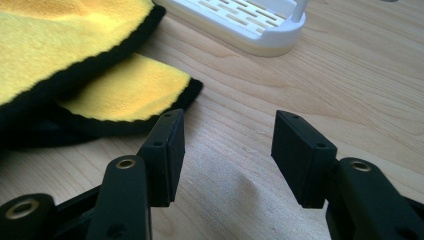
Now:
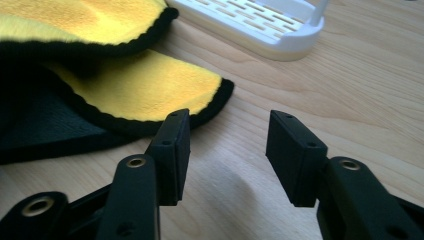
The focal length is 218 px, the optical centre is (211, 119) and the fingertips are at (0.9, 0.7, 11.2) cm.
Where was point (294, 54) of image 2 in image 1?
[276, 50]
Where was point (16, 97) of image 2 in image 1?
out of view
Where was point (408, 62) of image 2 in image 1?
[385, 61]
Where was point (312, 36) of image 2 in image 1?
[294, 32]
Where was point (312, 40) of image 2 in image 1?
[294, 36]
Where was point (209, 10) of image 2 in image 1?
[192, 3]
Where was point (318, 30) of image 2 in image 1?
[300, 26]
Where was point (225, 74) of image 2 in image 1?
[205, 69]
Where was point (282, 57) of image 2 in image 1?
[264, 53]
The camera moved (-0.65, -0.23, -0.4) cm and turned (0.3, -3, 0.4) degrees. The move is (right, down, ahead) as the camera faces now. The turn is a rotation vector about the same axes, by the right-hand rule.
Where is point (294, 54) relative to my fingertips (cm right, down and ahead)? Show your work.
Same point in image 1: (276, 50)
Lens distortion: small
With the camera's turn undone = (276, 50) rotated by (-0.3, 3, -0.4) degrees = (288, 50)
Shift in x = 288 - 294 = -6 px, too small to triangulate
Depth ≈ 18.2 cm
Right of the camera = (x - centre x) · depth / focal length = (294 - 211) · 18.2 / 218 = 6.9 cm
Down from the camera = (y - centre y) · depth / focal length = (54 - 119) · 18.2 / 218 = -5.4 cm
Offset = (right, down, depth) - fingertips = (6.9, -5.4, 18.2) - (0.9, 0.7, 11.2) = (6.0, -6.1, 7.0) cm
Between the fingers? no
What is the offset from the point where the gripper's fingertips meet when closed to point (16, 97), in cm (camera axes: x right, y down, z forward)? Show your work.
Same point in image 1: out of view, so can't triangulate
Depth ≈ 14.3 cm
Right of the camera = (x - centre x) · depth / focal length = (16 - 211) · 14.3 / 218 = -12.8 cm
Down from the camera = (y - centre y) · depth / focal length = (97 - 119) · 14.3 / 218 = -1.4 cm
Offset = (right, down, depth) - fingertips = (-12.8, -1.4, 14.3) - (0.9, 0.7, 11.2) = (-13.7, -2.1, 3.1) cm
Between the fingers? no
